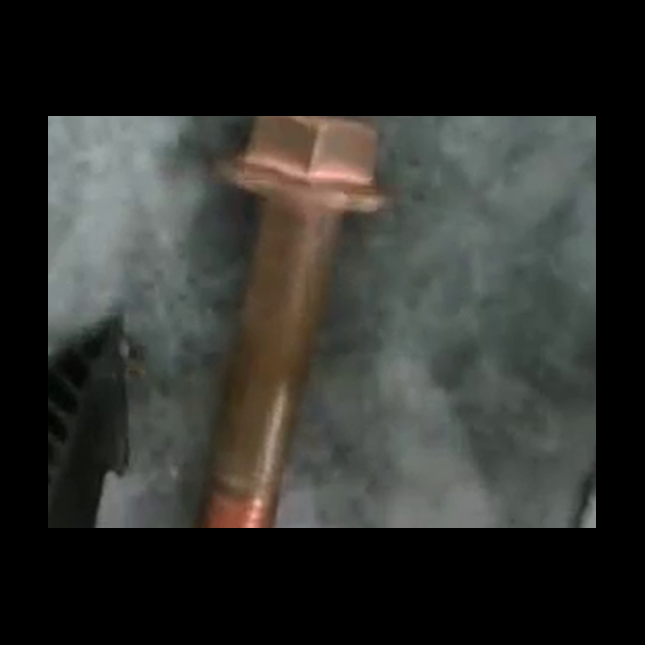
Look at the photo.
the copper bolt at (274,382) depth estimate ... 11.9cm
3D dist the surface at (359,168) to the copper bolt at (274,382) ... 2.9cm
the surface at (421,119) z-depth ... 11.9cm
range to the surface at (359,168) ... 11.2cm
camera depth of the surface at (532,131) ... 12.1cm
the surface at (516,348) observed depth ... 12.9cm
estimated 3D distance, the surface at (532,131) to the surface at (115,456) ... 6.8cm
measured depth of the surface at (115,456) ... 12.3cm
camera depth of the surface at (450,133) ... 12.0cm
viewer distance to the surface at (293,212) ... 11.3cm
